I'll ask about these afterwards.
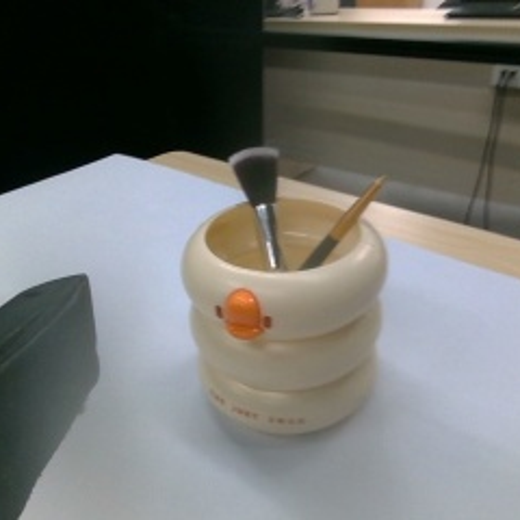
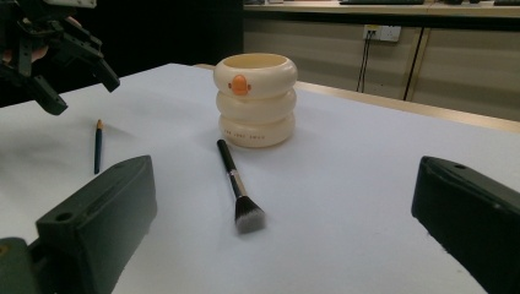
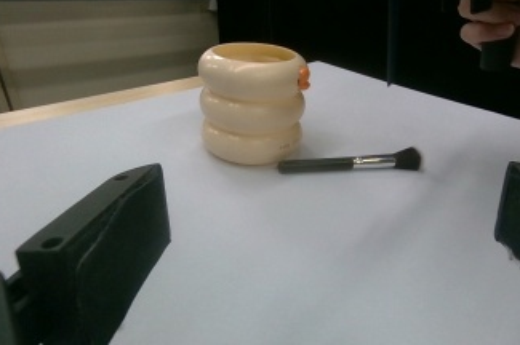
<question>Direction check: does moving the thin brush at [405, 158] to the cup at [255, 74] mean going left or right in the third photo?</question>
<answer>left</answer>
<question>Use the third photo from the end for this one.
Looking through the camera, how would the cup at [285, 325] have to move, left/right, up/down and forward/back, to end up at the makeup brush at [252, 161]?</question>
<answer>1.7 cm to the left / 8.0 cm up / 5.0 cm forward</answer>
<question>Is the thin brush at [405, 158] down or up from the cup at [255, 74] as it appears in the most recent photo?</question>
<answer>down</answer>
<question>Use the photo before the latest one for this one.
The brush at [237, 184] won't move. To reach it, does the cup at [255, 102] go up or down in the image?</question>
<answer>down</answer>
